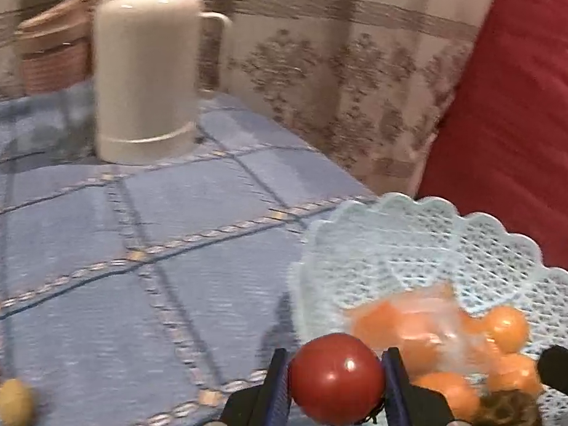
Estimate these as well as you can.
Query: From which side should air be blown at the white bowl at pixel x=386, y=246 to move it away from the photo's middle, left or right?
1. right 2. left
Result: 2
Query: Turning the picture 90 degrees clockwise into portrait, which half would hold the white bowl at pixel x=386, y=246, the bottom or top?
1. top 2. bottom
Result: 2
